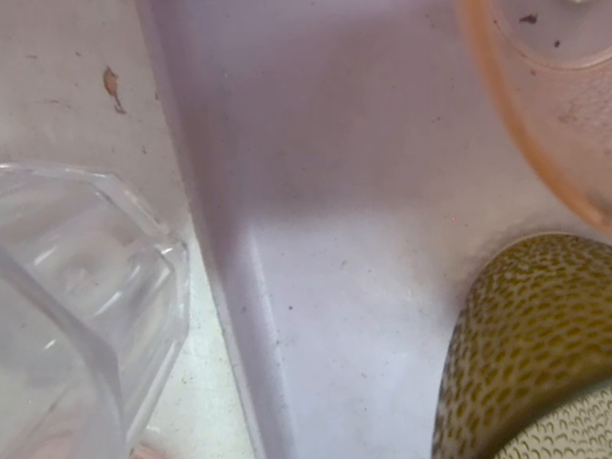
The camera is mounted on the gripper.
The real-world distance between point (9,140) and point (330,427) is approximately 4.5 inches.
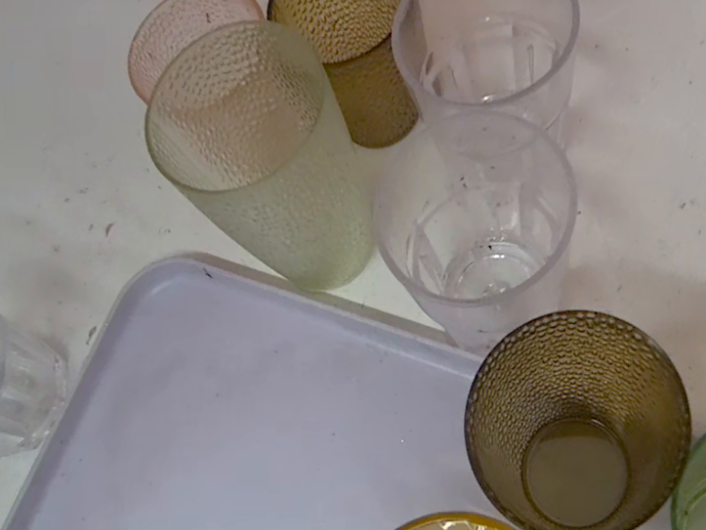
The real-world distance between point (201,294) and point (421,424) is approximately 5.9 inches.
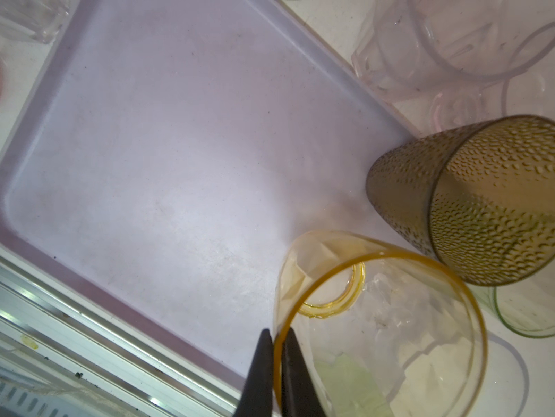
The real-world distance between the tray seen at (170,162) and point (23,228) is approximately 5.5 inches.
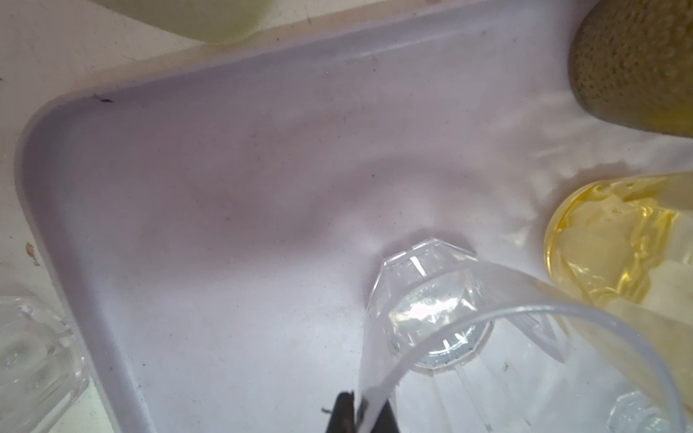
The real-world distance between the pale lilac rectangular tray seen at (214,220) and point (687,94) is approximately 6.9 inches.
